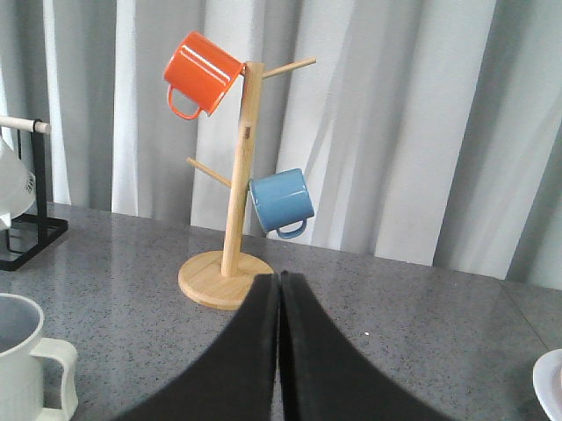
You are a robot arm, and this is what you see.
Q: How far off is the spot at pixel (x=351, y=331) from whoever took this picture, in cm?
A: 52.4
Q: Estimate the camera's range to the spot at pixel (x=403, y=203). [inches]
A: 26.8
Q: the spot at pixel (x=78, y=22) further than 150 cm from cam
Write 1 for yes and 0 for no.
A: 0
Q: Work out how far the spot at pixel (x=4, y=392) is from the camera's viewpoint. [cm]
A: 30.0
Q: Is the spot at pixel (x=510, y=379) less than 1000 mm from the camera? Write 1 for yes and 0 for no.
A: 1
